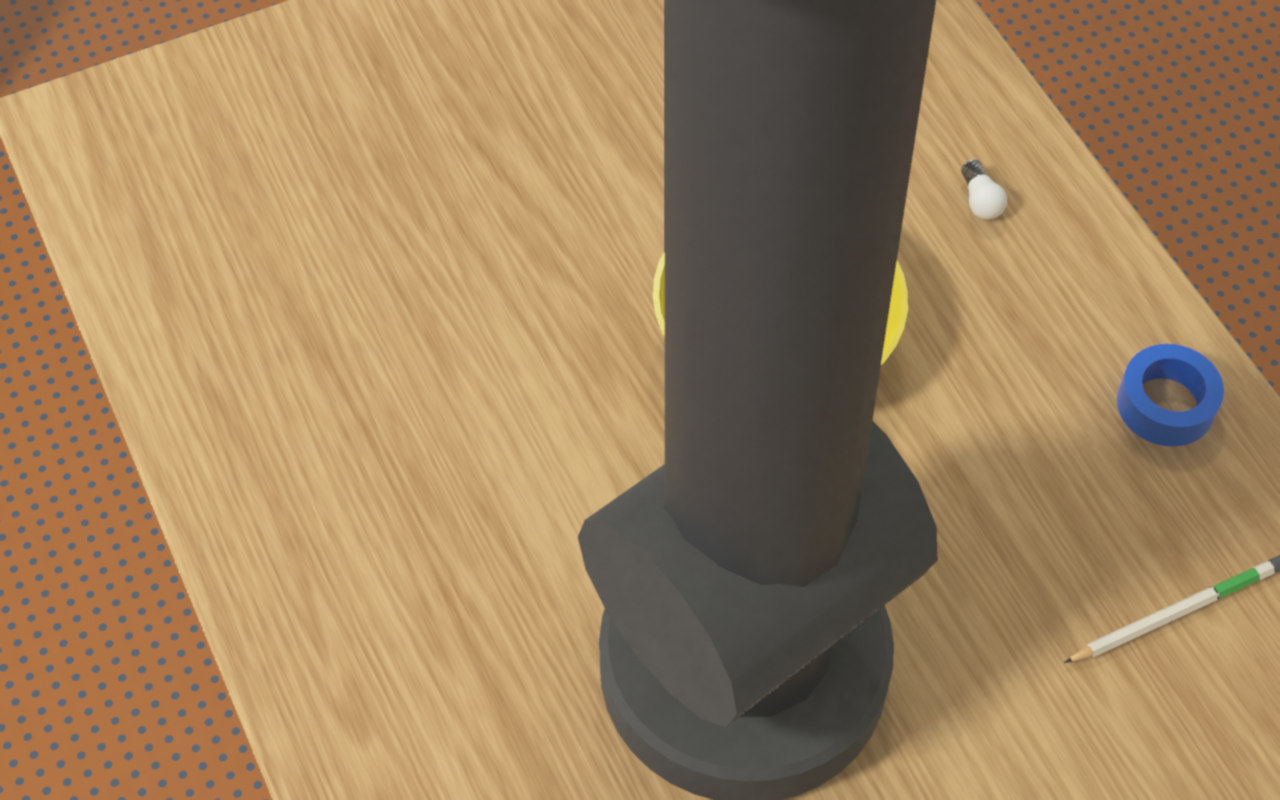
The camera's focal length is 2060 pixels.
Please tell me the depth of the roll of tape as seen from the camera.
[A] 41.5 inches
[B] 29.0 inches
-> A
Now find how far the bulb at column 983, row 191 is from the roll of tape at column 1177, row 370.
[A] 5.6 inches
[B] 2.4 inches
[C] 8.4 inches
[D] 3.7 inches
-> A
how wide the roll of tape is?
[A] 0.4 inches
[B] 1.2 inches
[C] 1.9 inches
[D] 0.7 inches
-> C
